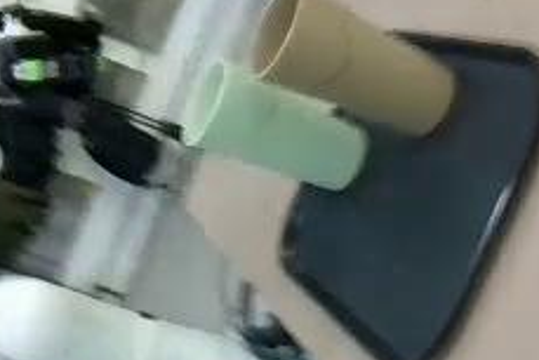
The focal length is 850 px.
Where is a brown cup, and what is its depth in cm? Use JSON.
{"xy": [314, 48], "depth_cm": 63.0}
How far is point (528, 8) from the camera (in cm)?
63.8
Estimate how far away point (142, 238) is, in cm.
459.3
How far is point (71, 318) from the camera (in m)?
1.02
